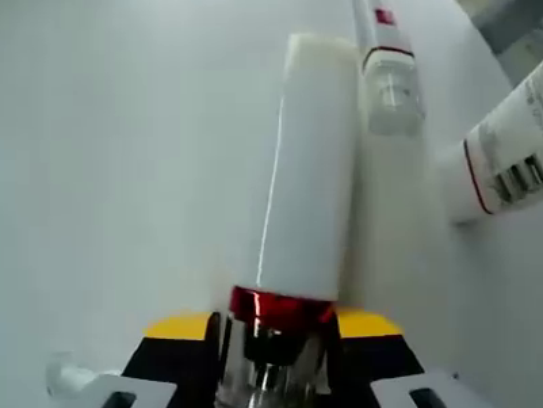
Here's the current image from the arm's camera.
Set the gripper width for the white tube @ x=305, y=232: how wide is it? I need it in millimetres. 31 mm
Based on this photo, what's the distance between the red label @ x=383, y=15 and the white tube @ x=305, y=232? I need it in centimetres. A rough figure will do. 14 cm
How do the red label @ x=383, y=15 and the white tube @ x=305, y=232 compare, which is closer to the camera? The white tube
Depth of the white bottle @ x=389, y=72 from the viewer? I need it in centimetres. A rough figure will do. 13 cm
